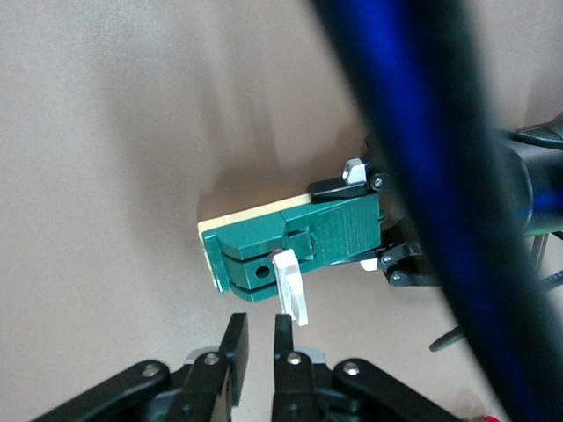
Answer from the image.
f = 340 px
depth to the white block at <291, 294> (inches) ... 7.6
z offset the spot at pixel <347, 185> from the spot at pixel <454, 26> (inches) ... 2.1
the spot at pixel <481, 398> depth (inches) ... 16.2
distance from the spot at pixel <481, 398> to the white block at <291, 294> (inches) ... 14.6
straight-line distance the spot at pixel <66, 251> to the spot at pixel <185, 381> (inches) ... 5.8
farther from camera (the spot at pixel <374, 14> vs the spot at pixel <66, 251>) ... spot at pixel <66, 251>
